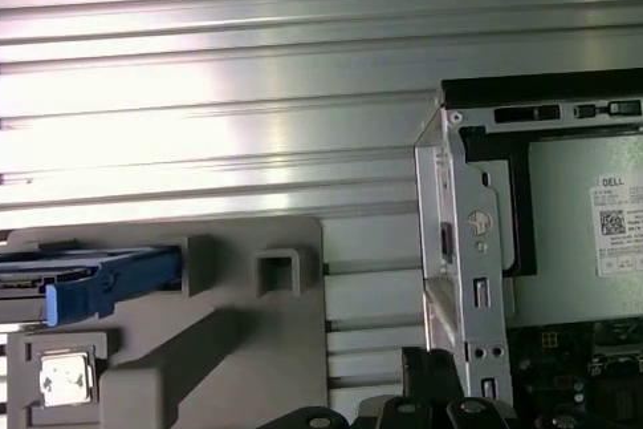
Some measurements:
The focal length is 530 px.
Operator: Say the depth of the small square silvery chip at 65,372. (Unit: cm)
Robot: 34.1 cm
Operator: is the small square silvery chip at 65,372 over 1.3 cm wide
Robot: yes
